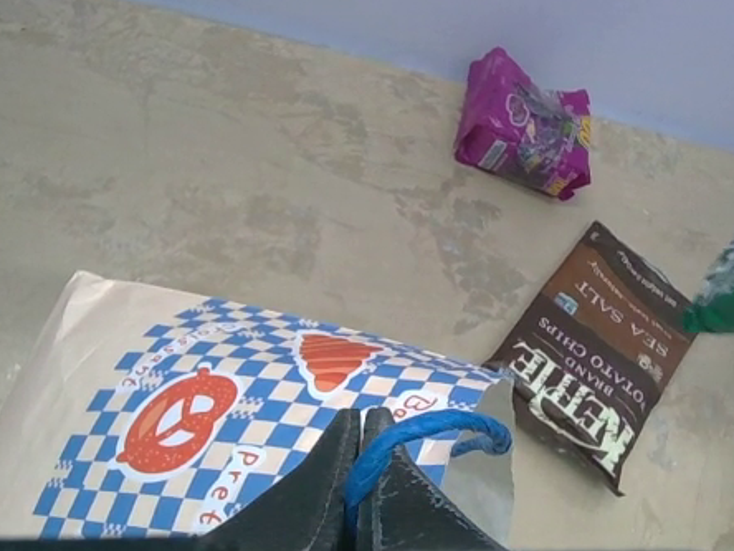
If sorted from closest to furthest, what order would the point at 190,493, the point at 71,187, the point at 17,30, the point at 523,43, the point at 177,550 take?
the point at 177,550, the point at 190,493, the point at 71,187, the point at 17,30, the point at 523,43

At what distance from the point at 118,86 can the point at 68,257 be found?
0.616 ft

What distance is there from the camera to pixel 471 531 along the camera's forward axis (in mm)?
79

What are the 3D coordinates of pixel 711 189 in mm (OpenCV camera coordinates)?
(472, -118, 860)

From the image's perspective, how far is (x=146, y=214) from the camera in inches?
22.55

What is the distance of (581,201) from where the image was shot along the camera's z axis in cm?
76.3

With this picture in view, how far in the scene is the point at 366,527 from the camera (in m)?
0.082

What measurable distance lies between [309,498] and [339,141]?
61.6 centimetres

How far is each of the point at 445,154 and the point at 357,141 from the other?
0.103m

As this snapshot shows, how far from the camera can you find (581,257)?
2.310ft

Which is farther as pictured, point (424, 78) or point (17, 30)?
point (424, 78)

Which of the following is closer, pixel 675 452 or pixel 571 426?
pixel 571 426

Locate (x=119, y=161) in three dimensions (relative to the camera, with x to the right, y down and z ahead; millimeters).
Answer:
(-220, -101, 589)

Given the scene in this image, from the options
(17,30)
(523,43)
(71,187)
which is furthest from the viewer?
(523,43)

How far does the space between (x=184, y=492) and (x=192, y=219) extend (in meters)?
0.389

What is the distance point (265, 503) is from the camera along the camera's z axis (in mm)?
90

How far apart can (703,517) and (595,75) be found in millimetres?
530

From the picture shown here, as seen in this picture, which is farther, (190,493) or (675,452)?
(675,452)

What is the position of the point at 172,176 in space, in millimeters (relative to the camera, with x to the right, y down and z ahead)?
(-176, -89, 600)

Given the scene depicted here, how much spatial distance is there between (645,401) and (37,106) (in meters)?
0.628

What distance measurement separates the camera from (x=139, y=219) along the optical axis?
1.865 ft

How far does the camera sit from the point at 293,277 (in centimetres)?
59.0

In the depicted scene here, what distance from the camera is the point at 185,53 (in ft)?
2.202
